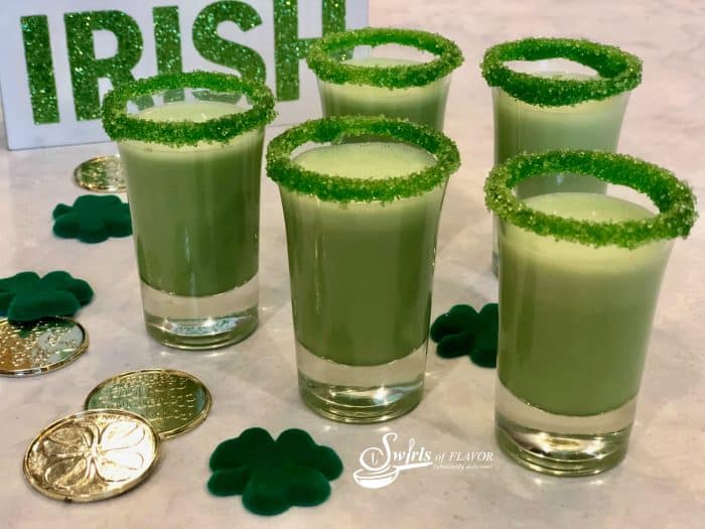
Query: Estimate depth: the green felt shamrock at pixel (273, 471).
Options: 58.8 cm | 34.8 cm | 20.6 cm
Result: 34.8 cm
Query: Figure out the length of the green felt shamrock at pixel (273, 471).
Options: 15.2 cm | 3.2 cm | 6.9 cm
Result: 3.2 cm
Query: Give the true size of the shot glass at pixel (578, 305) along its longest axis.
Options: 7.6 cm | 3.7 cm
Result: 7.6 cm
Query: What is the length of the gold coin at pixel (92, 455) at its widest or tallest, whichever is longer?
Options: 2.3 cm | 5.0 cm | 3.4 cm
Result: 3.4 cm
